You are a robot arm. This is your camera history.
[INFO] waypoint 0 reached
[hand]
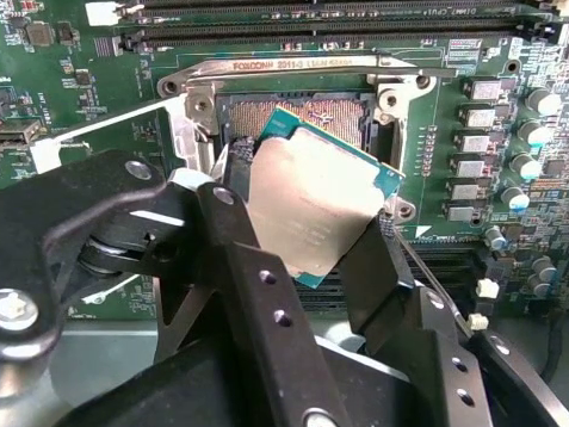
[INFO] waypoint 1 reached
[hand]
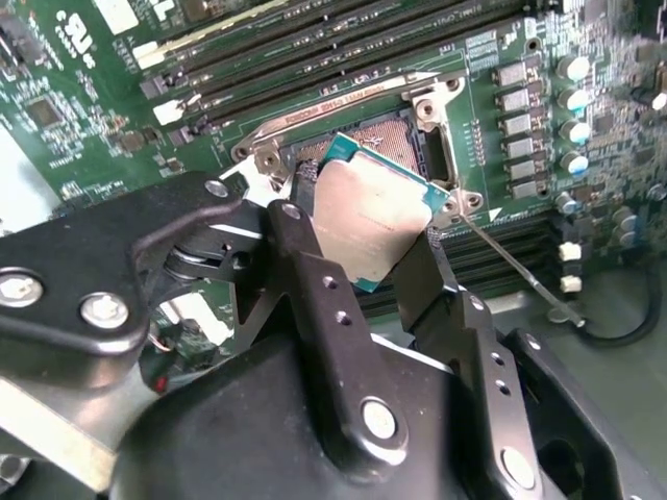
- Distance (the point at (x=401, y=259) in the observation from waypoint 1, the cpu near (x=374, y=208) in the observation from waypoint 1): 0.024 metres
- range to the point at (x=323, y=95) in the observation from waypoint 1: 0.169 metres
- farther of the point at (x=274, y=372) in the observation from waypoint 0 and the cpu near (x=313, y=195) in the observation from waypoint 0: the cpu near (x=313, y=195) in the observation from waypoint 0
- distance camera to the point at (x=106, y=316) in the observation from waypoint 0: 0.239 metres
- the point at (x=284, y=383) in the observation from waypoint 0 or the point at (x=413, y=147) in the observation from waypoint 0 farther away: the point at (x=413, y=147) in the observation from waypoint 0
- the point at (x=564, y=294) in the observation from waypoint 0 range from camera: 0.231 metres
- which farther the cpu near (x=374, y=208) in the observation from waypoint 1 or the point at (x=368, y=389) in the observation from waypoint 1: the cpu near (x=374, y=208) in the observation from waypoint 1
